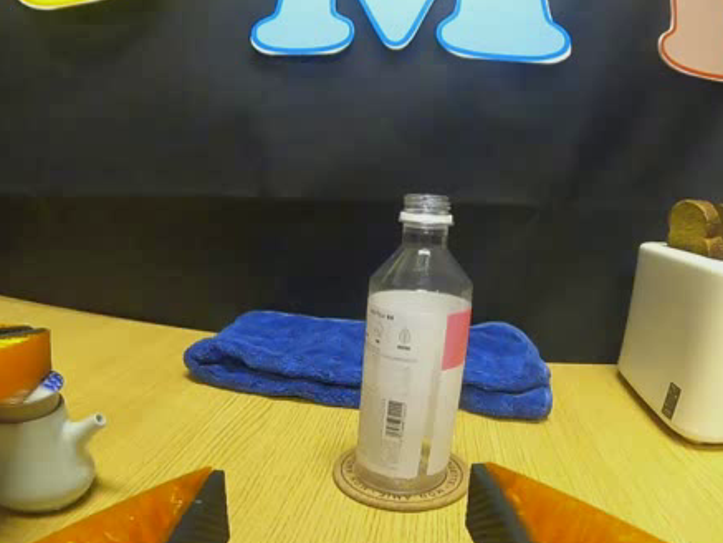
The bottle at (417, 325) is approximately 5.2 cm in width.
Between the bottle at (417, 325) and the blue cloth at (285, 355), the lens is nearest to the bottle.
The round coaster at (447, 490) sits 27.8 cm from the camera.
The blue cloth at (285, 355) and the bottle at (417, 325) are 20.9 cm apart.
